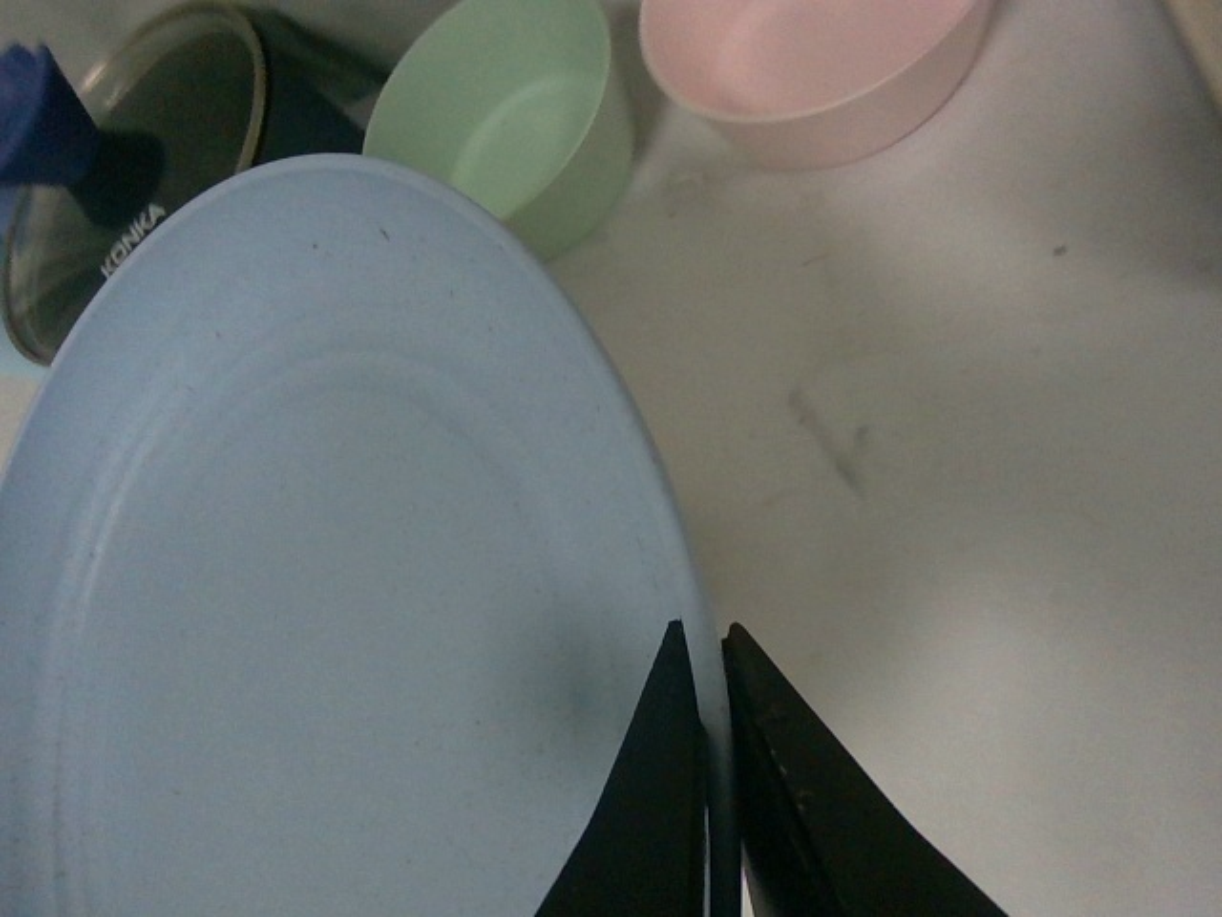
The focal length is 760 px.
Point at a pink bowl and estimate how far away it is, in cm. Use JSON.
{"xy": [812, 65], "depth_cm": 28.5}
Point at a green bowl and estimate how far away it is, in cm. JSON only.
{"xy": [506, 115], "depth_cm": 34.6}
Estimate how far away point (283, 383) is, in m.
0.167
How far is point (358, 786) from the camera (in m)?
0.139
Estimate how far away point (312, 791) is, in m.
0.145
